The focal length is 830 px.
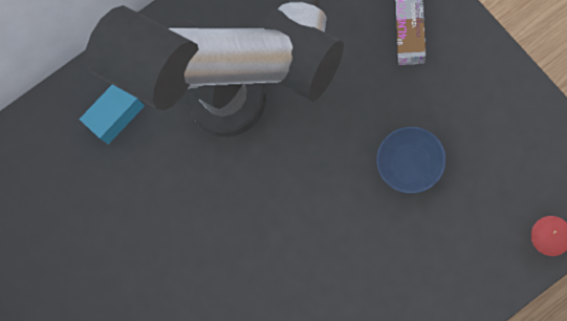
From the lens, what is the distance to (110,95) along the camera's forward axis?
1.477 meters

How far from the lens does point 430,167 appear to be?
1.385m

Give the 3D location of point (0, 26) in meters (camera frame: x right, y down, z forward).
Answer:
(-0.462, -0.219, 1.376)

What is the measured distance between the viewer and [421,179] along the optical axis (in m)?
1.381

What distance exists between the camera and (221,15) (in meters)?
1.527

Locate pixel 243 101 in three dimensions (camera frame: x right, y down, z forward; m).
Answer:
(-0.068, -0.102, 1.433)

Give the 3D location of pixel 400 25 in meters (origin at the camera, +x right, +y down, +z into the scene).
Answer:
(0.203, -0.233, 1.424)

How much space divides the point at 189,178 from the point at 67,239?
236mm

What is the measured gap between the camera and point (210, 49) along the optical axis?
114.8cm

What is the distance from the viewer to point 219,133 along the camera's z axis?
144.4 centimetres

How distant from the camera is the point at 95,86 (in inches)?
60.33

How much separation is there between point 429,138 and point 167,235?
1.559 feet

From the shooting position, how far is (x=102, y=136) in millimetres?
1464

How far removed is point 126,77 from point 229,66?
151mm

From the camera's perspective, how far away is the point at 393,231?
1.374 m
